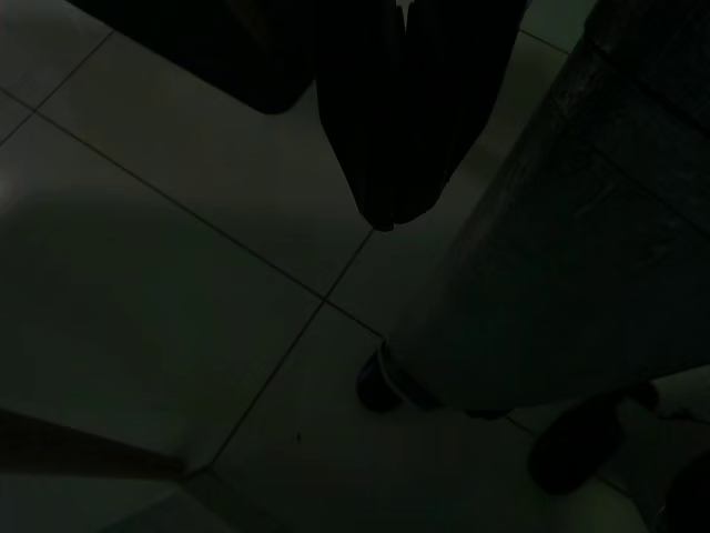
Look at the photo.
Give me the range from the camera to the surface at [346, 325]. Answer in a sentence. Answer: The surface at [346, 325] appears at a camera distance of 59 centimeters.
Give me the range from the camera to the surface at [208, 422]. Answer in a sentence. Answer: The surface at [208, 422] appears at a camera distance of 56 centimeters.
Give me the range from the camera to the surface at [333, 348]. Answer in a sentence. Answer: The surface at [333, 348] appears at a camera distance of 58 centimeters.
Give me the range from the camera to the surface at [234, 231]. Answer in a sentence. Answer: The surface at [234, 231] appears at a camera distance of 63 centimeters.
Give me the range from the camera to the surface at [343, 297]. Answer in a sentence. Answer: The surface at [343, 297] appears at a camera distance of 60 centimeters.
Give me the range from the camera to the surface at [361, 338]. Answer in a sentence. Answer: The surface at [361, 338] appears at a camera distance of 58 centimeters.
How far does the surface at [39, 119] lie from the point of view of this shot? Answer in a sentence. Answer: Seen from the camera, the surface at [39, 119] lies at a depth of 75 centimeters.
